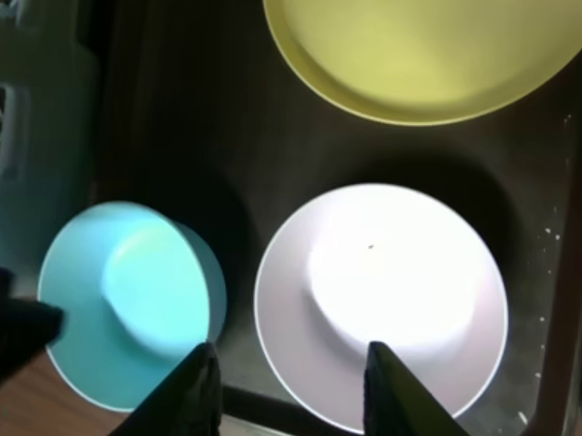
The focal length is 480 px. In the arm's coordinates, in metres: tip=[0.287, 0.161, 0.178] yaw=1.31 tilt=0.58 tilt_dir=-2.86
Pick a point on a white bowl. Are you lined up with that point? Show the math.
White bowl: at (380, 274)
Where the gripper would land: (393, 290)
Gap right in the image: about -0.007 m
Gap up in the image: about 0.007 m
Image right, in the arm's axes = (cos(yaw), sin(yaw)) = (cos(1.31), sin(1.31)) = (0.258, 0.966)
Image up, in the arm's axes = (-sin(yaw), cos(yaw)) = (-0.966, 0.258)
Move = gap right * image right + gap up * image up = -0.007 * (0.258, 0.966) + 0.007 * (-0.966, 0.258) = (-0.009, -0.005) m
New position = tip + move = (0.287, 0.161) + (-0.009, -0.005) = (0.278, 0.156) m
Distance to move = sqrt((-0.009)^2 + (-0.005)^2) = 0.010 m
Lined up (within 0.02 m)? 0.010 < 0.02, so yes
